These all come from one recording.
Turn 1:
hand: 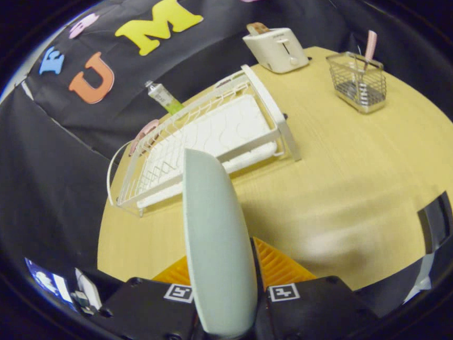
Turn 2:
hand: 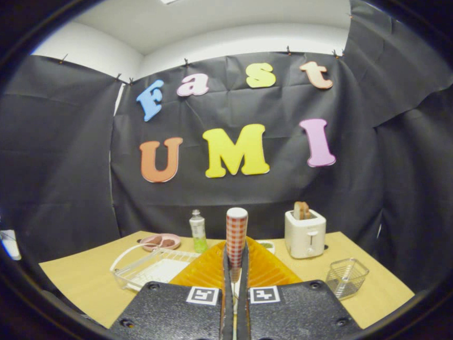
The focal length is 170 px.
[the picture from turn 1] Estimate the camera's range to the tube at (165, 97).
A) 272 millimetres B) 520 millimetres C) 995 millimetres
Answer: B)
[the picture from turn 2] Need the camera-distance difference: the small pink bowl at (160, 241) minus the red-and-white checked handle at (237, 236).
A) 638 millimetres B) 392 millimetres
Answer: A)
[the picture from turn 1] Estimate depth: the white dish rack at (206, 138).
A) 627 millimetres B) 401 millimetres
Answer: B)
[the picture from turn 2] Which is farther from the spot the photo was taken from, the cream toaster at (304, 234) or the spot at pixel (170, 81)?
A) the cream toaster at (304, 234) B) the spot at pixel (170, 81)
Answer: B)
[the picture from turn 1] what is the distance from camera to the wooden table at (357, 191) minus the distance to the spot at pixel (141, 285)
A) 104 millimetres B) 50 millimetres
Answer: A)
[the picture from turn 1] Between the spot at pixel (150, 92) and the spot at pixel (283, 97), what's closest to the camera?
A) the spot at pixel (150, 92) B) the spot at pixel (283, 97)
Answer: B)
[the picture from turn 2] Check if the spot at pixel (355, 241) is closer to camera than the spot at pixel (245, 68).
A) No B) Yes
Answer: B)
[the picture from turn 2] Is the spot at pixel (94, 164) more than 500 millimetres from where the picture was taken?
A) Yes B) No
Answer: A)
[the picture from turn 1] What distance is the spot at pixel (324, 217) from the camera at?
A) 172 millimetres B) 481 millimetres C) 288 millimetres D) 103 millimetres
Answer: A)
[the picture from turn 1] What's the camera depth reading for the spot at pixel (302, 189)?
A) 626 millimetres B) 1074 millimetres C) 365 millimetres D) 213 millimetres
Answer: D)
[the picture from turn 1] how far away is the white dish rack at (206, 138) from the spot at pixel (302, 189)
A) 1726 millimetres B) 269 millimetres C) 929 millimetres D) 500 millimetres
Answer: B)
